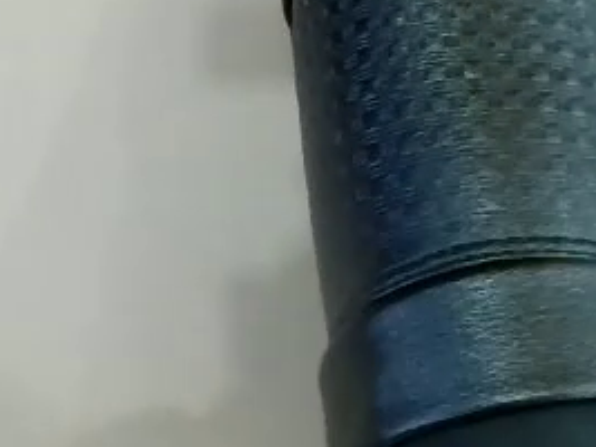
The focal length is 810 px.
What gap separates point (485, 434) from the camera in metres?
0.111

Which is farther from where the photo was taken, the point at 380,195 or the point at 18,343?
the point at 18,343

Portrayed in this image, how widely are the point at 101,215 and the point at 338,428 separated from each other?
92mm

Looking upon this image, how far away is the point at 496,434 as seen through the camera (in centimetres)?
11.0

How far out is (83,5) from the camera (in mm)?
185

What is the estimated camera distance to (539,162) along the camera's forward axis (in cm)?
12.6

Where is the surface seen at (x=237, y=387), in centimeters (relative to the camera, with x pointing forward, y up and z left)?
(19.8, -4.0, 1.5)

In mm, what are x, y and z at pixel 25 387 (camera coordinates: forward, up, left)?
(197, -41, 70)

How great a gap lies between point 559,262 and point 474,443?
3.1 centimetres

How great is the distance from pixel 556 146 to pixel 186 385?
11.2 centimetres

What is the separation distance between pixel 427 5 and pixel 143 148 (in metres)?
0.082

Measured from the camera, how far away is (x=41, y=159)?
190mm

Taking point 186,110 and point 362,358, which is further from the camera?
point 186,110

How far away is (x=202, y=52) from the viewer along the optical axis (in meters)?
0.187

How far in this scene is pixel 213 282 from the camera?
19.4cm

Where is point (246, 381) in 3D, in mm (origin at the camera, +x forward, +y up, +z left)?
(197, -39, 13)

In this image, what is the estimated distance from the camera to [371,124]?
137 mm

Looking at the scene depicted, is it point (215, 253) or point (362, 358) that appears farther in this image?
point (215, 253)

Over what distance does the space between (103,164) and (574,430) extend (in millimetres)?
126

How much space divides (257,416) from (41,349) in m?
0.057

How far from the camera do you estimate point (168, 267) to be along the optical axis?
0.193 meters
